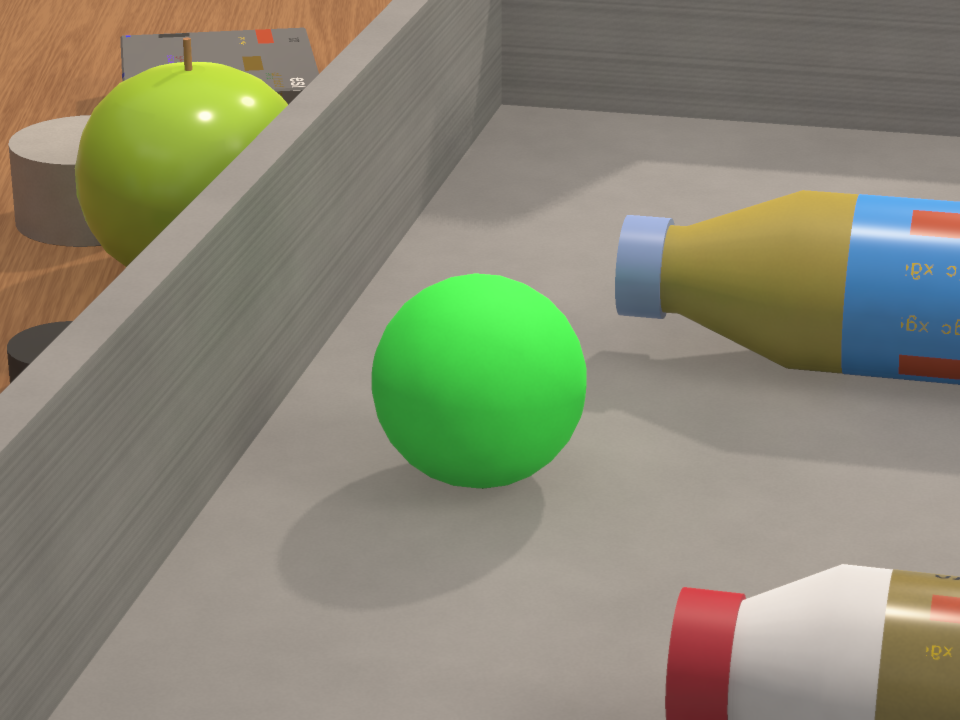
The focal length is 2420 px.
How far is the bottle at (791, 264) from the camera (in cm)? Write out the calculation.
Physical size ≈ 5.1 cm
Edge pixels: (784, 367), (797, 192)
Size in the image = √((797 − 784)² + (367 − 192)²) = 175 px
Distance from the camera = focal length × physical size ÷ size in the image = 2420 × 5.1 ÷ 175 = 70.5 cm
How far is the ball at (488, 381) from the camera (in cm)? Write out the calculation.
Physical size ≈ 5.6 cm
Edge pixels: (372, 370), (585, 391)
Size in the image = √((585 − 372)² + (391 − 370)²) = 214 px
Distance from the camera = focal length × physical size ÷ size in the image = 2420 × 5.6 ÷ 214 = 63.3 cm
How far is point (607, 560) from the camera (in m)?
0.608
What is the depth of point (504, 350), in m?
0.613
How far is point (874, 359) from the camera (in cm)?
68.9
